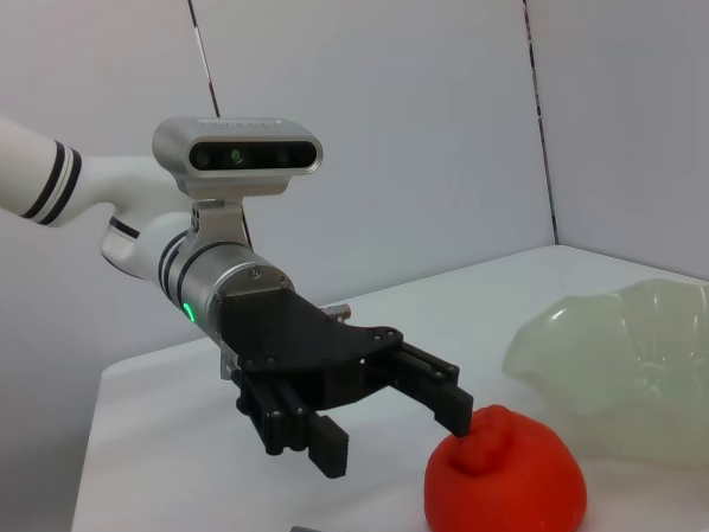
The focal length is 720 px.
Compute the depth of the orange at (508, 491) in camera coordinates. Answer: approx. 351 mm
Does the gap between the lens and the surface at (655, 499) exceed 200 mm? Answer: yes
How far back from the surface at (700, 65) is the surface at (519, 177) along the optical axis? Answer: approx. 295 mm
